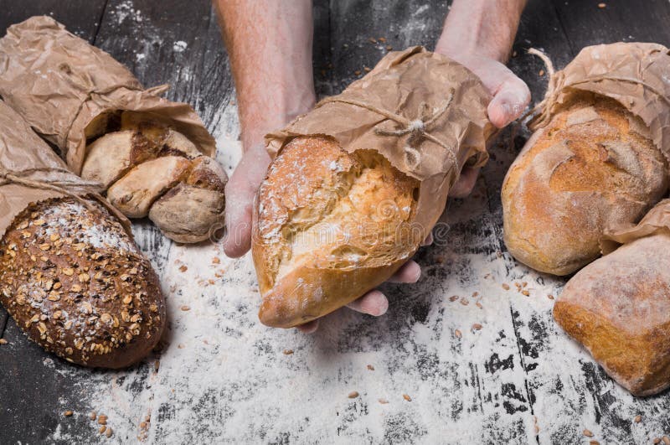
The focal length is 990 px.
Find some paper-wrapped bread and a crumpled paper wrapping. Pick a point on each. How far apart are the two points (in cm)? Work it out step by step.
Paper-wrapped bread: at (363, 183), depth ~ 86.4 cm
Crumpled paper wrapping: at (406, 101), depth ~ 87.3 cm
Difference across the image ~ 8.3 cm
Depth difference = 87.3 - 86.4 = 0.9 cm
Total distance = sqrt(difference across the image**2 + depth difference**2) = sqrt(8.3**2 + 0.9**2) = 8.3 cm
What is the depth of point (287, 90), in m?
1.082
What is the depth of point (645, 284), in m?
0.882
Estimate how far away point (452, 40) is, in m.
1.121
